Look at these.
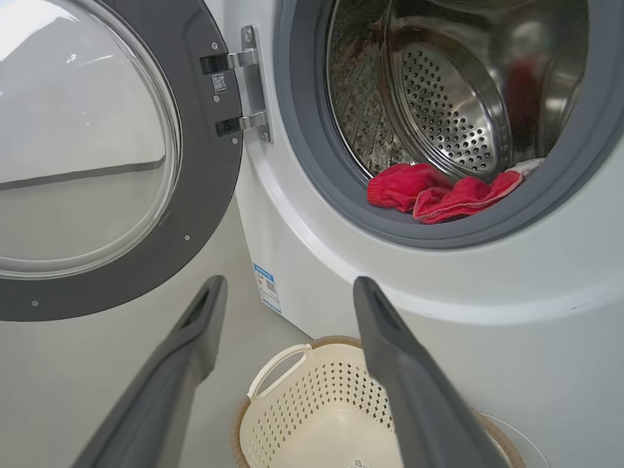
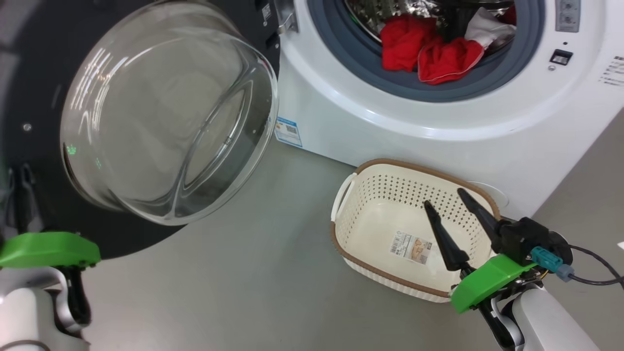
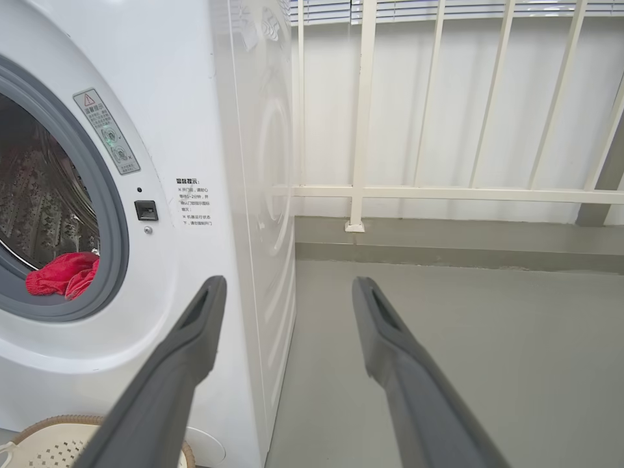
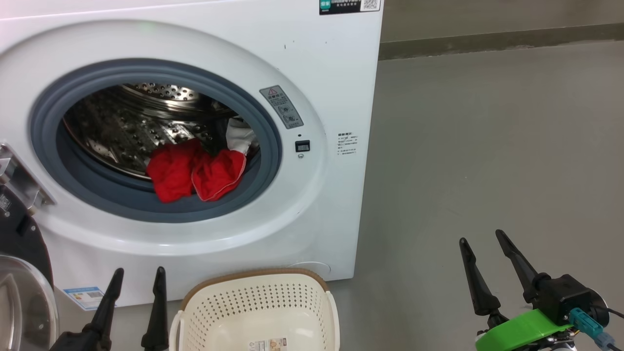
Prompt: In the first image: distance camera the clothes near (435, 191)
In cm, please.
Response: About 39.7 cm from the camera.

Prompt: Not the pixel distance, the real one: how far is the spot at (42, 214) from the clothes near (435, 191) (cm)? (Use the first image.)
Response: I get 46.1 cm.

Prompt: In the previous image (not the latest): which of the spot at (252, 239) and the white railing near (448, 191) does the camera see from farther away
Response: The white railing near (448, 191) is the farther one.

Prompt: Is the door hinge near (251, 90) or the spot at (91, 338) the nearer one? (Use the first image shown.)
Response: That's the door hinge near (251, 90).

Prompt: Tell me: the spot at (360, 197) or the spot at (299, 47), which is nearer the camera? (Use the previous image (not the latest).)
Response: The spot at (299, 47), by the look of it.

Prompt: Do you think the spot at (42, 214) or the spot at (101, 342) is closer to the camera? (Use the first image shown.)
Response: It looks like the spot at (42, 214) is nearer.

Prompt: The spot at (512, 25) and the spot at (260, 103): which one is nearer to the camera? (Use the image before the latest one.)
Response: The spot at (260, 103), by the look of it.

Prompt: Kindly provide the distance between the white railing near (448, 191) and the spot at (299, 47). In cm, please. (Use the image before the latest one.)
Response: The distance is about 66.1 cm.

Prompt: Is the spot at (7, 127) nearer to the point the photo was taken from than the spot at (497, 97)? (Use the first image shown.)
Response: Yep

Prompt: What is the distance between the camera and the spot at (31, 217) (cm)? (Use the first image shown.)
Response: The spot at (31, 217) sits about 32.1 cm away.

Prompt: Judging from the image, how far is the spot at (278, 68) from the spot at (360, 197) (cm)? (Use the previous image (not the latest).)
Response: roughly 70.0 cm

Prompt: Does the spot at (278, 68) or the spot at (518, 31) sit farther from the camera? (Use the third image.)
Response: It's the spot at (518, 31).

